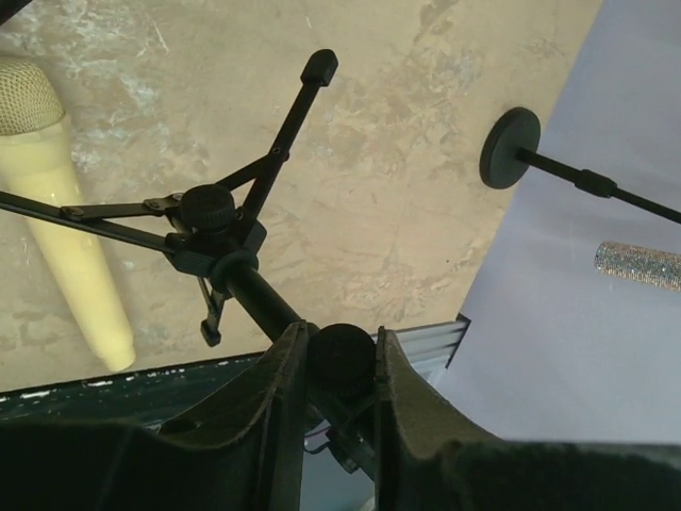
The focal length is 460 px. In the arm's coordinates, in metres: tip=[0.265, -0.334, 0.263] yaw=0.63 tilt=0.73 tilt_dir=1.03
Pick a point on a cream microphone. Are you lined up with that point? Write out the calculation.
Cream microphone: pixel (14, 116)
Where the gripper would land, going straight down: (245, 249)
Error right in the picture ~ -0.054 m
Error up in the picture ~ 0.033 m
Picture right, in the arm's axes = (cos(yaw), sin(yaw)) = (cos(0.63), sin(0.63)) = (0.808, 0.589)
Picture up, in the arm's axes = (-sin(yaw), cos(yaw)) = (-0.589, 0.808)
Move = error right * picture right + error up * picture up = -0.054 * (0.808, 0.589) + 0.033 * (-0.589, 0.808) = (-0.063, -0.005) m
Goal = tip + move = (0.265, -0.334) + (-0.063, -0.005) = (0.202, -0.339) m
Length of the move = sqrt((-0.063)**2 + (-0.005)**2) = 0.063 m
Lined up (within 0.02 m)? 0.063 >= 0.02, so no
